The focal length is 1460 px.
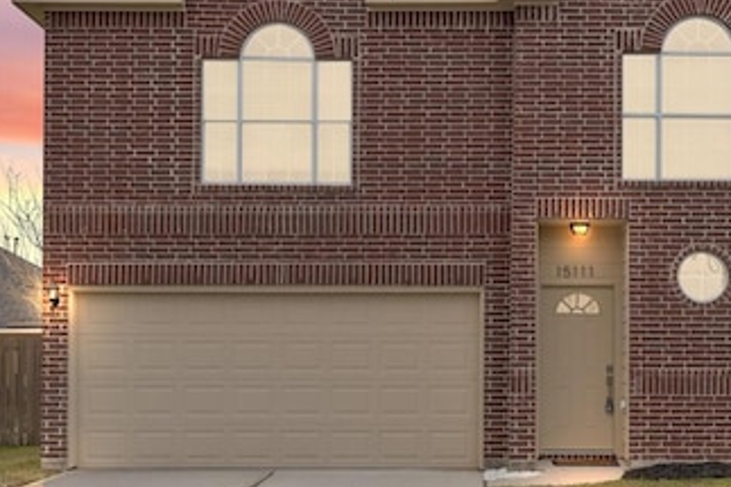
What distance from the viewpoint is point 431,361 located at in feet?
59.3

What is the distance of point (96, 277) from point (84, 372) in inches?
47.6

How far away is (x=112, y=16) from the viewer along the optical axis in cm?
1836

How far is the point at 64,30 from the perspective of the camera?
18.4 metres

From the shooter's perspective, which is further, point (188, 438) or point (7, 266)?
point (7, 266)

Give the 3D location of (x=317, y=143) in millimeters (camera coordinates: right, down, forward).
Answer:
(-585, -1234, 18122)

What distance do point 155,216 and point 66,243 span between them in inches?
45.1

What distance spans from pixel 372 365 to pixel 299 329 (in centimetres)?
101

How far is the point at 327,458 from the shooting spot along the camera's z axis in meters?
18.1

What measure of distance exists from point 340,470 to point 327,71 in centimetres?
492

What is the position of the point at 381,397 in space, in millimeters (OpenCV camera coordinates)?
(199, 1901, 18084)

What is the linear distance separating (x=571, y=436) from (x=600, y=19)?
5.13 metres

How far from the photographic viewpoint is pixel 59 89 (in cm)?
1835

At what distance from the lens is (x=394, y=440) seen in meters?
18.0

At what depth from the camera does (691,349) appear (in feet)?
56.5

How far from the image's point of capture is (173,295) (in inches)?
723

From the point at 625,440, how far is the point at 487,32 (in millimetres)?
5270

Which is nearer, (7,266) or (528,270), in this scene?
(528,270)

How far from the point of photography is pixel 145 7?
59.9ft

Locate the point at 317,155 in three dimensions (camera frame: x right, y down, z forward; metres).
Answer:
(-0.59, -1.09, 18.12)
